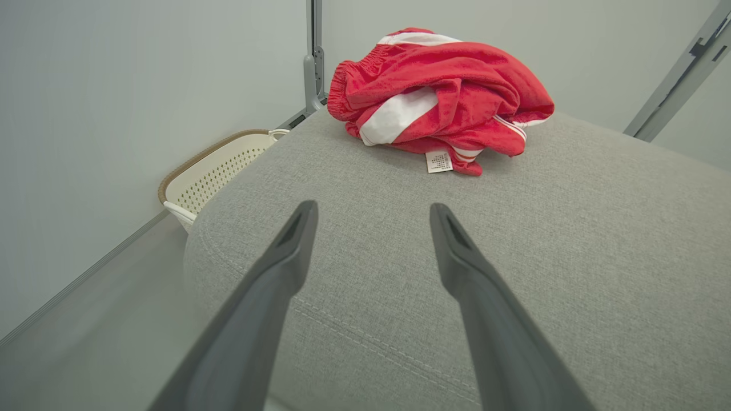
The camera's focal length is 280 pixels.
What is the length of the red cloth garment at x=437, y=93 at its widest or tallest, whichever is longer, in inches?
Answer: ~9.2 in
